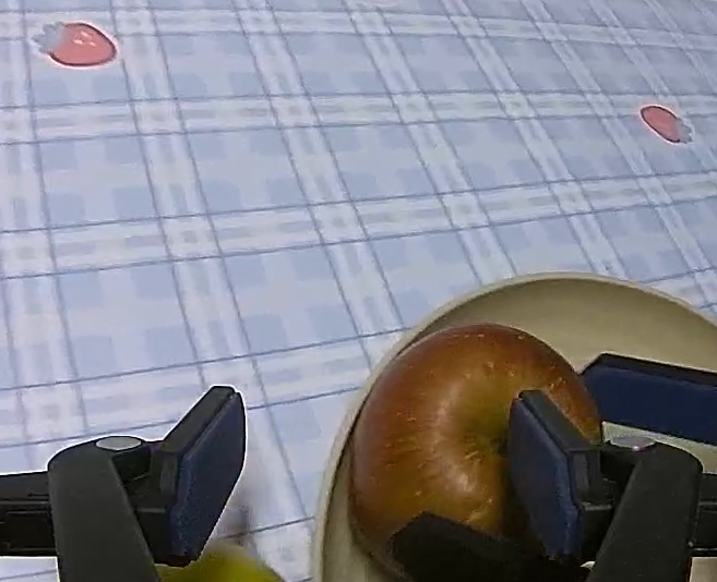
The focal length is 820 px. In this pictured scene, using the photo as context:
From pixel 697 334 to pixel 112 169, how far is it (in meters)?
0.20

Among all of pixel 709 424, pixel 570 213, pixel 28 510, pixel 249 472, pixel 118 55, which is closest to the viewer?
pixel 28 510

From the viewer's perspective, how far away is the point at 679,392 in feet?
0.61

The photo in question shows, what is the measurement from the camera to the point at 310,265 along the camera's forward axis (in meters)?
0.25

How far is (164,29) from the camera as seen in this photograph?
28.7 cm

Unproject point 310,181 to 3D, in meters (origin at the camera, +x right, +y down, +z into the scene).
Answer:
(-0.016, -0.036, 0.270)

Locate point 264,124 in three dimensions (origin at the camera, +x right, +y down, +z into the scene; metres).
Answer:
(-0.032, -0.057, 0.277)

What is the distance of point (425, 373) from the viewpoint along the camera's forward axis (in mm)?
180

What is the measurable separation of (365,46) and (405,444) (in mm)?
196

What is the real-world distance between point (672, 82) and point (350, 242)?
8.97 inches

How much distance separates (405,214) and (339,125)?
0.138 ft

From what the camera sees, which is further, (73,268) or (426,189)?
(426,189)

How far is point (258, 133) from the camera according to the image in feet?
0.90

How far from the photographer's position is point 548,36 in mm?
371

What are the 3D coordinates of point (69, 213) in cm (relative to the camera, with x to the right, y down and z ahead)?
(-8.6, -2.2, 23.2)

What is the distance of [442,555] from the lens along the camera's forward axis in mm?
155

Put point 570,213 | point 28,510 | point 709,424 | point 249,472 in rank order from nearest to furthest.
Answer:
point 28,510
point 709,424
point 249,472
point 570,213

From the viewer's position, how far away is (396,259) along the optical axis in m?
0.26

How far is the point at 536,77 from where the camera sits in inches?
13.64

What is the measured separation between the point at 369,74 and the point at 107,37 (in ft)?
0.33

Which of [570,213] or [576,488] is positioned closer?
[576,488]

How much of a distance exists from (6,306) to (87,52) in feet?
0.35
